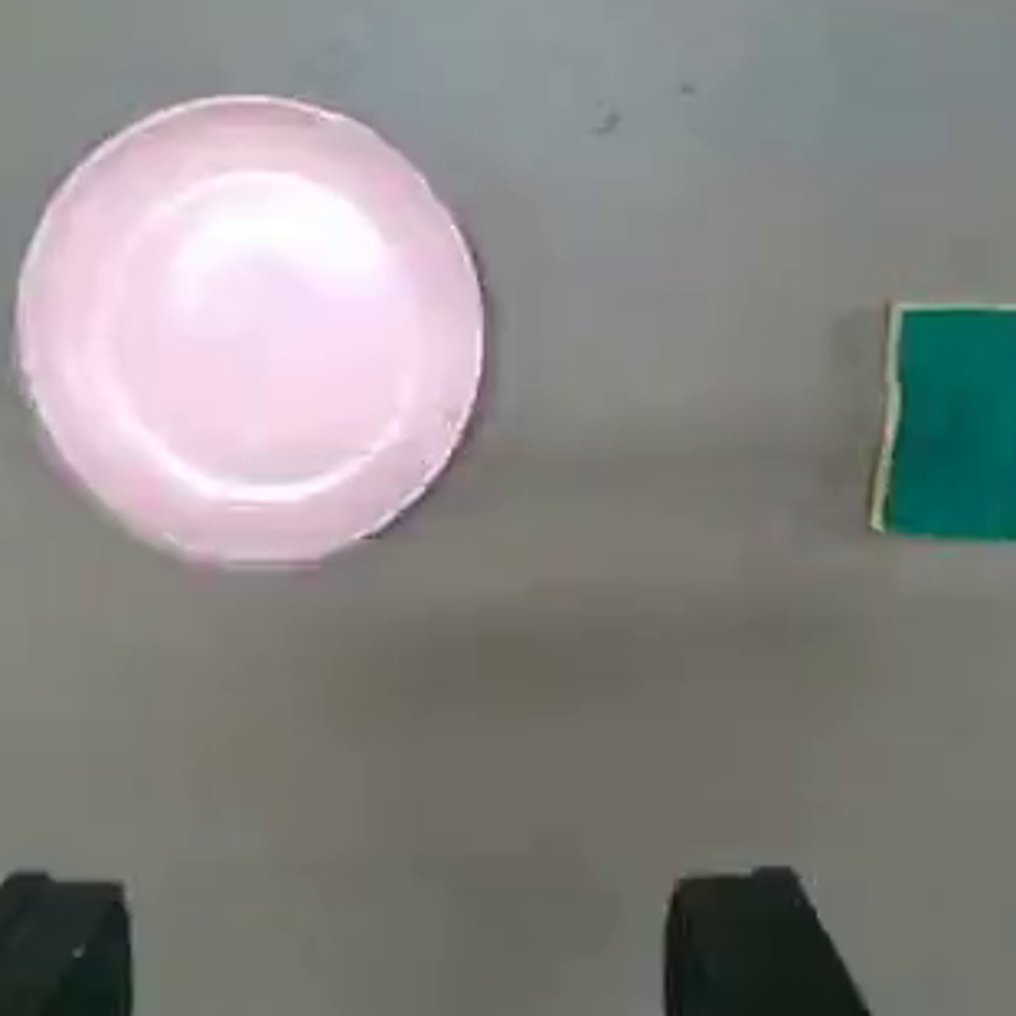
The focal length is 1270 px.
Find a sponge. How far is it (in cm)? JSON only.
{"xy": [968, 370], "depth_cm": 54.2}
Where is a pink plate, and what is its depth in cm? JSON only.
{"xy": [249, 282], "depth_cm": 55.7}
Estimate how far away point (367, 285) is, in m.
0.555
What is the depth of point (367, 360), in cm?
56.0
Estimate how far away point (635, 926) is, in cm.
61.2
